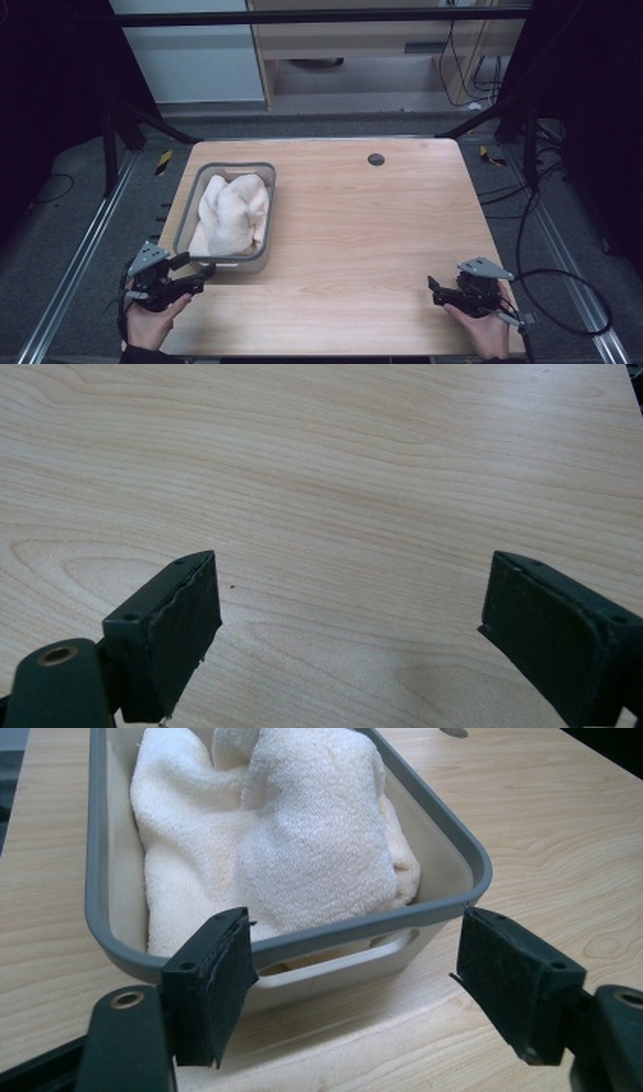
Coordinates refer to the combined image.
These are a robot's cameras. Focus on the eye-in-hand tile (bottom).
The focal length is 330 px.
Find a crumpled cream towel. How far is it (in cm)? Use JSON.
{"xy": [304, 842], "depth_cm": 16.0}
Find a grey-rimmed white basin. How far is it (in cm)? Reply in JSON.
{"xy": [105, 933], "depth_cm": 11.8}
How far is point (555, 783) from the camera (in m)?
0.459
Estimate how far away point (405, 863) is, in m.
0.225
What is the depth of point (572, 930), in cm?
28.5
